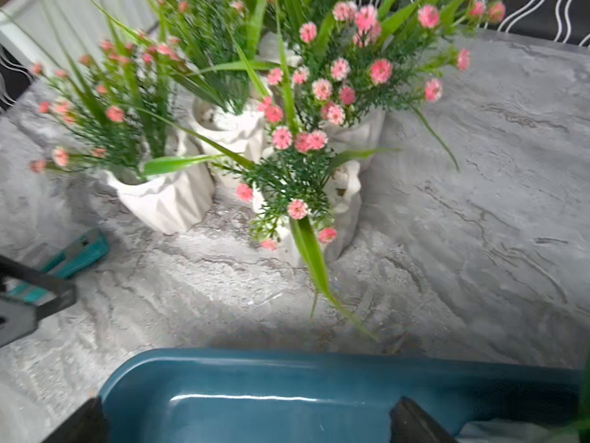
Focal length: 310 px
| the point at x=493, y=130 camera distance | 35.7 centimeters |
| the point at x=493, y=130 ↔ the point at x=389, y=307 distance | 20.9 centimeters |
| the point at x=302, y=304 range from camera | 29.0 centimeters |
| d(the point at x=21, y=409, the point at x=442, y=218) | 43.6 centimeters |
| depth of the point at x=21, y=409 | 26.0 centimeters |
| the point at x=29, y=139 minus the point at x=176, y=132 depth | 12.9 centimeters |
